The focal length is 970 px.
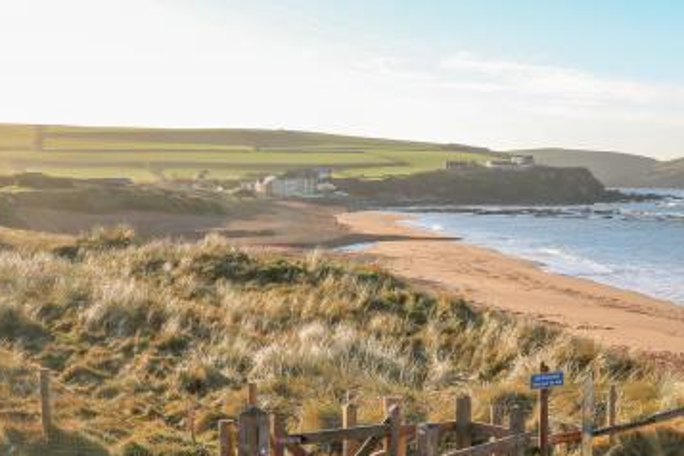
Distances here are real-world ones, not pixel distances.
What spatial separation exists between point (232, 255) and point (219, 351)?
561 inches

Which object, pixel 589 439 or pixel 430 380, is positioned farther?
pixel 430 380

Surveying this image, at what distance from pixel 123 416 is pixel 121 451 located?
288cm

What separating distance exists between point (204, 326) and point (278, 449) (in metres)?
13.9

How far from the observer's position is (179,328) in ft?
74.5

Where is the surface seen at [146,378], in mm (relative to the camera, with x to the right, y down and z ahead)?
(-3780, 2933, 18998)

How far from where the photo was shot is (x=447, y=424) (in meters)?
11.1

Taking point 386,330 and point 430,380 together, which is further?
point 386,330

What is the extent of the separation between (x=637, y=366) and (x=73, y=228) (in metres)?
45.5

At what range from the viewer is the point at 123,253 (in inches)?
1405

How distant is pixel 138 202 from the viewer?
73.2 meters

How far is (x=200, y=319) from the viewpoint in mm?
23985

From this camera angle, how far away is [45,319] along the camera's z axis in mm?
23649

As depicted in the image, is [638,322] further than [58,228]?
No

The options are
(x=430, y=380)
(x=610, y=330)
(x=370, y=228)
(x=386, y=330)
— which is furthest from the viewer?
(x=370, y=228)

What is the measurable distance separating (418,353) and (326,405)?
276 inches

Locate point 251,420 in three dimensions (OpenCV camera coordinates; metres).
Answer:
(-0.86, 1.85, 9.30)

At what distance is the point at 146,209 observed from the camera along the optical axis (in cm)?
7259

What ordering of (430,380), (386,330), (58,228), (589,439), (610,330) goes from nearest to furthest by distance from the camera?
(589,439), (430,380), (386,330), (610,330), (58,228)

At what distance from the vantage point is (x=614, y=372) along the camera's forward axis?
2008cm

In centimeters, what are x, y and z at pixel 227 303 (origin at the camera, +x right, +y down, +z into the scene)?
(-304, 203, 2595)

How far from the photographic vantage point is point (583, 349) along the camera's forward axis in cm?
2181

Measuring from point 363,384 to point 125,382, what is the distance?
14.9ft
